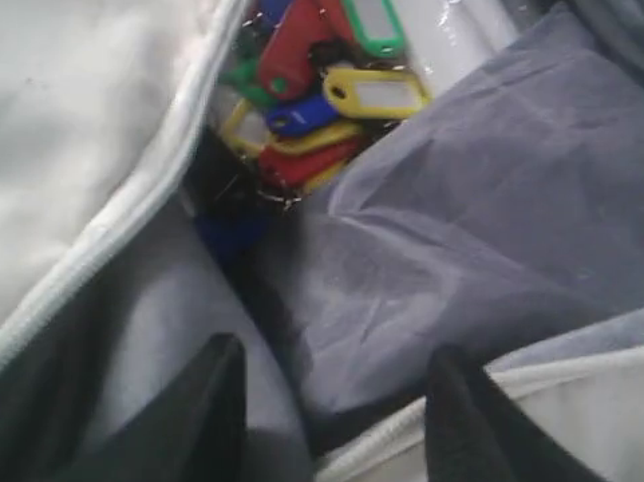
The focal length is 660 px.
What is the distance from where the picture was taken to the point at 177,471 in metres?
0.076

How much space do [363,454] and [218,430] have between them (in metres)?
0.046

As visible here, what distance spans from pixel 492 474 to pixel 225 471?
0.044 m

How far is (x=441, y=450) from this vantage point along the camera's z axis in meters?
0.106

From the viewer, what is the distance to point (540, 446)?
8.5cm

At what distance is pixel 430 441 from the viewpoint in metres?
0.114

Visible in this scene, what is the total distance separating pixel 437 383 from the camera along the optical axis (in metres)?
0.109

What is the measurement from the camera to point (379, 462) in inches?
5.36

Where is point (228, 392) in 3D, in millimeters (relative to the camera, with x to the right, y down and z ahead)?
(-14, 23, 102)

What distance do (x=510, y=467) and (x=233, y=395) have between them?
0.045 m

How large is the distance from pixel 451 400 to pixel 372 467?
0.147ft

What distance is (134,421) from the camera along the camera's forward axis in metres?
0.088

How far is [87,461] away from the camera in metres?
0.078

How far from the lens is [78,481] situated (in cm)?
7.3

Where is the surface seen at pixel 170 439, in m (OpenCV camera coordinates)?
(-0.019, 0.024, 0.083)

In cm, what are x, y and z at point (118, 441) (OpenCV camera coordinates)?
(-2.5, 2.4, 8.2)
